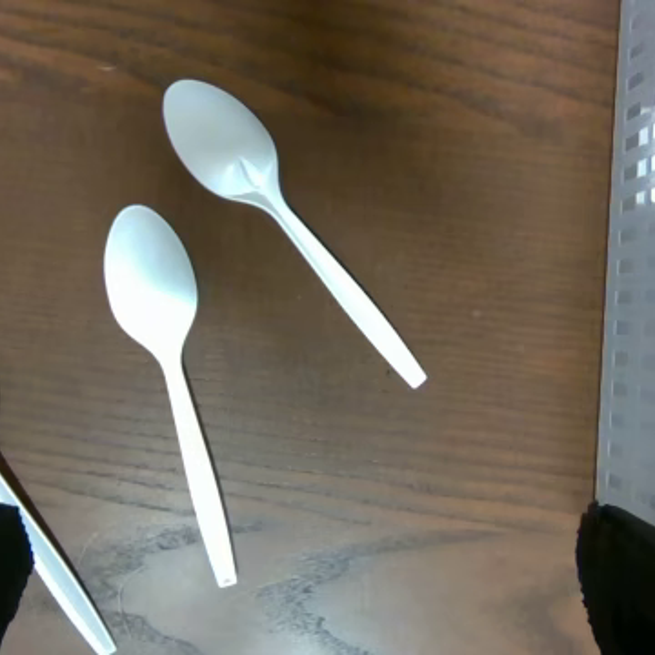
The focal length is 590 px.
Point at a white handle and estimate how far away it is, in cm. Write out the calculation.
Pixel: (195, 455)
Edge pixels: (170, 363), (229, 585)
Size in pixels = √((229 - 170)² + (585 - 363)²) = 230 px
Actual size ≈ 10.1 cm
Distance = focal length · actual size / size in pixels = 590 · 10.1 / 230 = 25.9 cm
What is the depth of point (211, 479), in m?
0.257
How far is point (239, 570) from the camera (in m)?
0.259
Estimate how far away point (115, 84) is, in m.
0.251
